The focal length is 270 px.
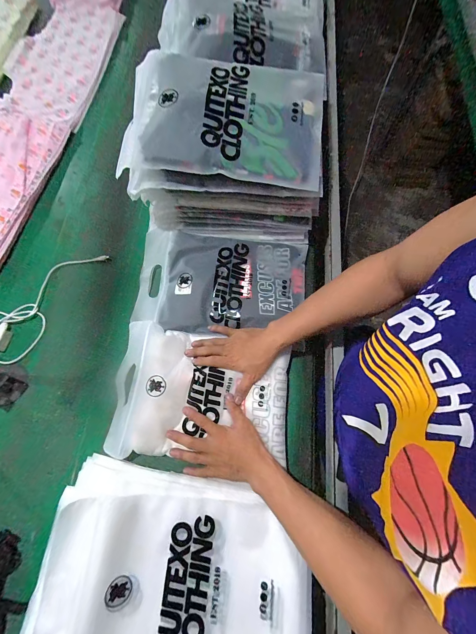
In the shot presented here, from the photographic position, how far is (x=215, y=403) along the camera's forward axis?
0.484 m

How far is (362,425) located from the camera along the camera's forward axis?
0.380m

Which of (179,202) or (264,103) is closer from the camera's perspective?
(264,103)

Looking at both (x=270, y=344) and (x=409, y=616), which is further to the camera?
(x=270, y=344)

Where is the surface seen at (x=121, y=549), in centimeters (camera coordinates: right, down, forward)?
(-17.7, 35.5, 40.5)

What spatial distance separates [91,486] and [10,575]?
0.707 feet

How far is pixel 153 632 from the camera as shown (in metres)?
0.383

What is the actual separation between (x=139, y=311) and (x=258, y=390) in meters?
0.294

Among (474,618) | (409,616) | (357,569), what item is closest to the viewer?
(474,618)

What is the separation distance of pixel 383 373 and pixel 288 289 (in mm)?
273

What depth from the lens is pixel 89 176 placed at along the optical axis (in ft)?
2.280

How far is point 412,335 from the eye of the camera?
27.6 cm

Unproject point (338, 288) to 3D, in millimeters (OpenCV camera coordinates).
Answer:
(155, -45, 409)

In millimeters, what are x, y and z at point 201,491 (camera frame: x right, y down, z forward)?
(-61, 291, 441)

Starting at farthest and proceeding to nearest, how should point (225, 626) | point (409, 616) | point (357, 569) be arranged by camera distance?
point (225, 626), point (357, 569), point (409, 616)

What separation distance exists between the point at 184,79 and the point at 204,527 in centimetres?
74.3

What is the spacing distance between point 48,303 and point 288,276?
52.6 centimetres

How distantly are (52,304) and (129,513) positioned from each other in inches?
17.41

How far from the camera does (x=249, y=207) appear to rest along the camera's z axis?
52.7cm

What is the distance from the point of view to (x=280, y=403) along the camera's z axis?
0.483 metres

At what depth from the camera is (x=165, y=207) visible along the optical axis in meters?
0.550

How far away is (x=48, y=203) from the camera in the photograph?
26.22 inches

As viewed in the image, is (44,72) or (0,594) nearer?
(0,594)
